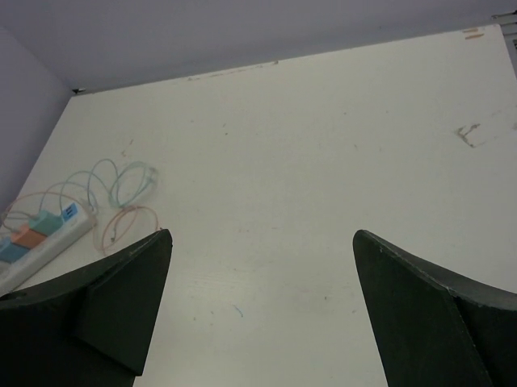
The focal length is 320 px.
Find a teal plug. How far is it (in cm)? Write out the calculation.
Pixel: (45, 223)
Edge pixels: (41, 233), (49, 212)
Size in pixels = sqrt((49 - 41)**2 + (233 - 212)**2) = 22 px
True size ~ 4.6 cm
Depth = focal length * true size / size in pixels = 320 * 4.6 / 22 = 66.9 cm
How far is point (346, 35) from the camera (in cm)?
69.9
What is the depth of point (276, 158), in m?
0.61
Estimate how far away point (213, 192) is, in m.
0.61
